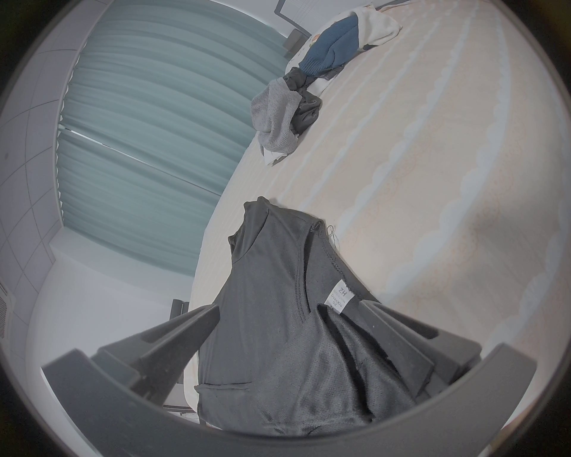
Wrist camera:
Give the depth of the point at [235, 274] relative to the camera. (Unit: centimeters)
32.6 centimeters
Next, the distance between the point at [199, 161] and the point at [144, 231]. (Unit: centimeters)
132.4 centimeters
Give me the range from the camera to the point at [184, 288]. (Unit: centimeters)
212.9 centimeters
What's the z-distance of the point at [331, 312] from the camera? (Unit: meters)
0.124 meters
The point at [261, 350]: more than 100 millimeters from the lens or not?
yes
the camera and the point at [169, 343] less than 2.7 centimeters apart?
no
